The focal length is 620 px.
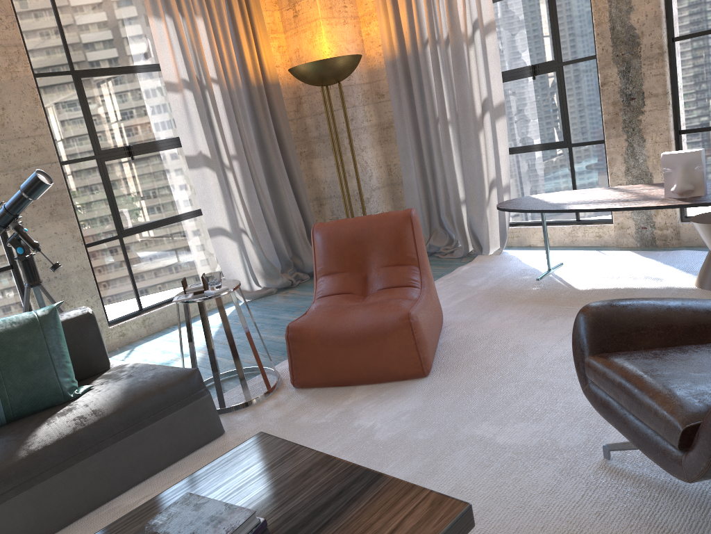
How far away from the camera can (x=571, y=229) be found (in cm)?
502

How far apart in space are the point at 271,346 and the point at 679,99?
10.7 ft

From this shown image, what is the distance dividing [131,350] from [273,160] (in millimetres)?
2015

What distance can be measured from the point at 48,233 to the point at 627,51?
4.28m

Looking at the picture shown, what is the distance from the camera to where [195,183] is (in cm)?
508

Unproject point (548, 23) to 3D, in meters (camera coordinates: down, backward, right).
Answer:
(-1.86, -4.72, 1.48)

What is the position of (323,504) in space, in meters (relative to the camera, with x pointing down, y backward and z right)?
(0.66, -1.72, -0.09)

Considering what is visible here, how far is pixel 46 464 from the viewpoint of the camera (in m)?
2.38

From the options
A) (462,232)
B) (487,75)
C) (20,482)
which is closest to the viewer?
(20,482)

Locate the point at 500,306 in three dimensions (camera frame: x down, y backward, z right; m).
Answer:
(0.25, -3.93, 0.93)

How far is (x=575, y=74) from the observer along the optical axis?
469 centimetres

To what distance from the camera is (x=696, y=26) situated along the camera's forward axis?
4070mm

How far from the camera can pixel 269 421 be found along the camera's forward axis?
299 cm

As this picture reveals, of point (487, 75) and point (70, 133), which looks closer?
point (70, 133)

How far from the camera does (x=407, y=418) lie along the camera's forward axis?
9.03 ft

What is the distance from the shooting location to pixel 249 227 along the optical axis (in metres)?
5.25

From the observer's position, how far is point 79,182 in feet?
15.1

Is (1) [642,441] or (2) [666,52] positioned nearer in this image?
(1) [642,441]

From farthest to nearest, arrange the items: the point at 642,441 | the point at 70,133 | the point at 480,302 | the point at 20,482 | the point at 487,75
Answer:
1. the point at 487,75
2. the point at 70,133
3. the point at 480,302
4. the point at 20,482
5. the point at 642,441

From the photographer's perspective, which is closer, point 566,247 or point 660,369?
point 660,369

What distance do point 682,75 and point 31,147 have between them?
4.51 metres

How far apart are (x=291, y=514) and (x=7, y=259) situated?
137 inches

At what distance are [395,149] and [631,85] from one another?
228 cm
